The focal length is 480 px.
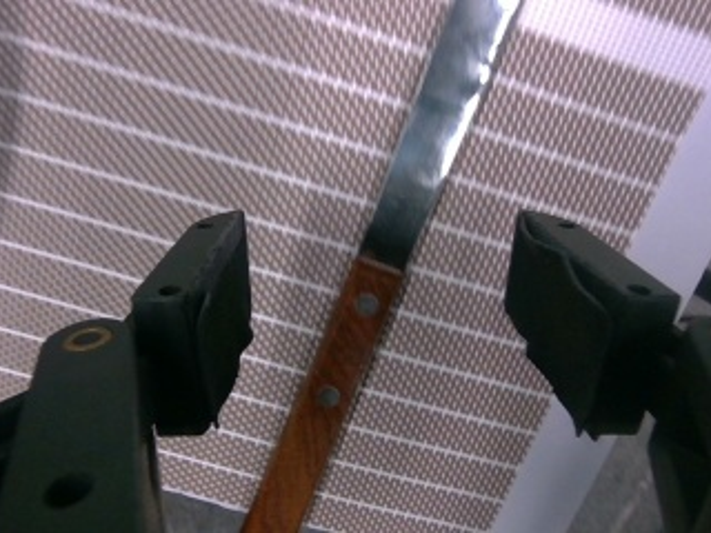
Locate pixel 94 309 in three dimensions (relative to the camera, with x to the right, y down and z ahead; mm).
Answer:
(-71, 12, 129)

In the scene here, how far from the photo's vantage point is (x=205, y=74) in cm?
11.3

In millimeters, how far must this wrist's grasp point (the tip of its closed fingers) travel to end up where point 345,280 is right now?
23

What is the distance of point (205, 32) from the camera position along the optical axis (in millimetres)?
110

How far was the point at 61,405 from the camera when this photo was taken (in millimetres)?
58

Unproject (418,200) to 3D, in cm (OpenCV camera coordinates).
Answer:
(1.6, -1.6, 12.1)

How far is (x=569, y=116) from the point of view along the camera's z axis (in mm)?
118

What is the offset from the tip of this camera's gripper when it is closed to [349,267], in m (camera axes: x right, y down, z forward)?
(-0.004, 0.005, 0.020)

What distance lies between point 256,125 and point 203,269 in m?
0.05

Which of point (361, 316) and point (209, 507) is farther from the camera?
point (209, 507)

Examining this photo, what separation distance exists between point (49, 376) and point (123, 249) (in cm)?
6.8

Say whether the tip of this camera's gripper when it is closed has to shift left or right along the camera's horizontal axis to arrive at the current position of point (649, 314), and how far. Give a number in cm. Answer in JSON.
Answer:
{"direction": "right", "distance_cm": 4.2}

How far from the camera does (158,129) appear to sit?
116 mm

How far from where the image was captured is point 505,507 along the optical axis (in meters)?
0.15

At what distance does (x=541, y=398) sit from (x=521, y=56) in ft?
0.30

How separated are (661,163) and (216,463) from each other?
0.488 feet

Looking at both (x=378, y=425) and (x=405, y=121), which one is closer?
(x=405, y=121)

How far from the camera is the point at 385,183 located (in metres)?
0.12

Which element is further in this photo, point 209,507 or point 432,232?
point 209,507

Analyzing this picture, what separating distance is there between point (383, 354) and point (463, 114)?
6.7cm

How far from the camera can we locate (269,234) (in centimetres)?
12.5

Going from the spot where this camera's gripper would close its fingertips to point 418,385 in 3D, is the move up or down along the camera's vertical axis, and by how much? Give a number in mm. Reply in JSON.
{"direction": "down", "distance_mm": 39}

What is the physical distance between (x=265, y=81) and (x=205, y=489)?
0.12m

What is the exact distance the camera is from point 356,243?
12.6cm

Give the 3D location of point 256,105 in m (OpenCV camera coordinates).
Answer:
(-0.024, -0.039, 0.115)
